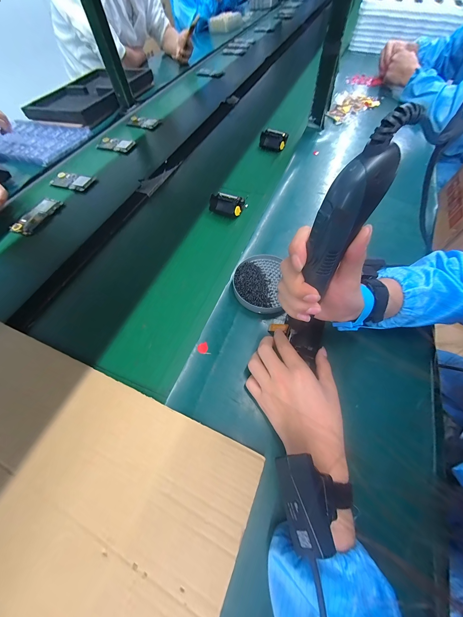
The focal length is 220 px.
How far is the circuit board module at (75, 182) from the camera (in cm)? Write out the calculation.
Opposite edges: (53, 179), (91, 185)
Actual size ≈ 10.7 cm
Size in pixels = √((91 - 53)² + (185 - 179)²) = 38 px
Depth = focal length × actual size / size in pixels = 220 × 10.7 / 38 = 61.9 cm
